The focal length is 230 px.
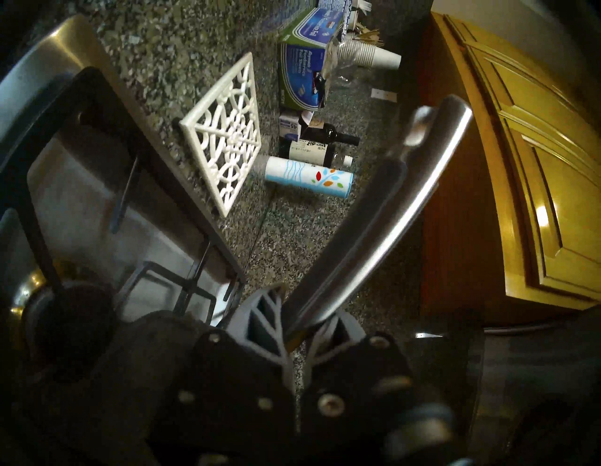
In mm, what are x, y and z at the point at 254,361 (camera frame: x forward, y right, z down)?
(70, -13, 42)

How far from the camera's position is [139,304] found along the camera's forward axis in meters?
0.19

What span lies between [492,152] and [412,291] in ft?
1.23

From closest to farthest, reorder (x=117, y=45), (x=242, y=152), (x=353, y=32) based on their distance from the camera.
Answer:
(x=117, y=45) → (x=242, y=152) → (x=353, y=32)

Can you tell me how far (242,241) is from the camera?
1.694 ft

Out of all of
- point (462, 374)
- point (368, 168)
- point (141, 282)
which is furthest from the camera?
point (368, 168)

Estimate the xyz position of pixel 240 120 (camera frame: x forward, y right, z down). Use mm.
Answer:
(324, -82, -162)

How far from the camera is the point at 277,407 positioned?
0.05 m

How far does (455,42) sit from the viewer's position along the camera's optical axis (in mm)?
667

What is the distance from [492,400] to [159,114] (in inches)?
30.48

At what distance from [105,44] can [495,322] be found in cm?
72.4

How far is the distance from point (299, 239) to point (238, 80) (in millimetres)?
420

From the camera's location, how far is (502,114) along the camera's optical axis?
17.52 inches

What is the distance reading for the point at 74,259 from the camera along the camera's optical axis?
0.12 meters

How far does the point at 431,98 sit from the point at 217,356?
3.370 feet

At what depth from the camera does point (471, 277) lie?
38.3cm

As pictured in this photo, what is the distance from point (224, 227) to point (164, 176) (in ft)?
0.72

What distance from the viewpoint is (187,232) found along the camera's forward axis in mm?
248

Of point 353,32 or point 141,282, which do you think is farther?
point 353,32

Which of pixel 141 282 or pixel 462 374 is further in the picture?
pixel 462 374

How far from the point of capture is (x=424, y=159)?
0.252 ft

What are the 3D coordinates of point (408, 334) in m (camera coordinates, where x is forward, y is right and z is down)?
(0.521, 0.270, 0.249)

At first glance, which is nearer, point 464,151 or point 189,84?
point 189,84
